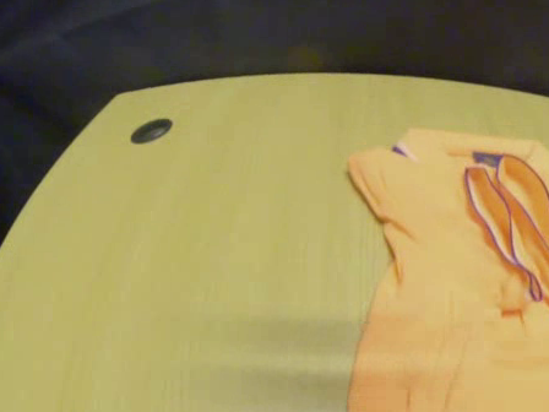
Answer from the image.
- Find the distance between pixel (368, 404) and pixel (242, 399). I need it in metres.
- 0.072 m
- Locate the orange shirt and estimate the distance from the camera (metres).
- (504, 366), 0.174 m
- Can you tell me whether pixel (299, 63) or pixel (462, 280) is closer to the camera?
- Pixel (462, 280)
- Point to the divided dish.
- This photo doesn't show any divided dish.
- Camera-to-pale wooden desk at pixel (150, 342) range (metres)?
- 0.240 m
